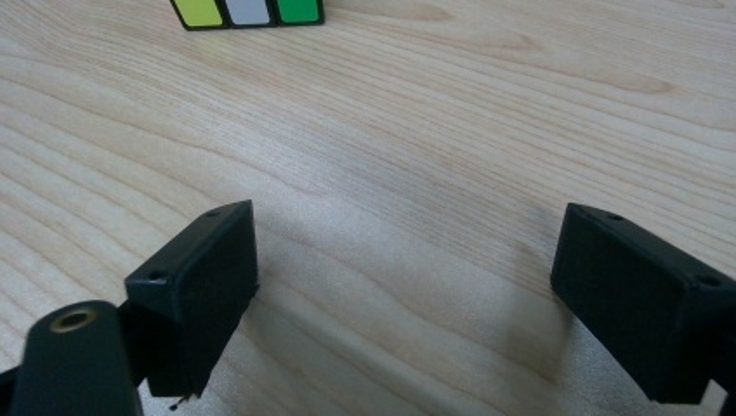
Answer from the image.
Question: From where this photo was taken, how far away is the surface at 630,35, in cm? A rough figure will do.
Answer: About 14cm

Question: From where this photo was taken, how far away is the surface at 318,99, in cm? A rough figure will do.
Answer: About 13cm

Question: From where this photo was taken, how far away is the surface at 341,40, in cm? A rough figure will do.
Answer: About 14cm

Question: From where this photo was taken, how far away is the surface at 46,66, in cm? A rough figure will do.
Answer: About 14cm

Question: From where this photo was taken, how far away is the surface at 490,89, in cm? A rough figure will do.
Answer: About 13cm

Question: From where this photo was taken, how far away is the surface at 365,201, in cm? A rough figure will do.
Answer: About 11cm

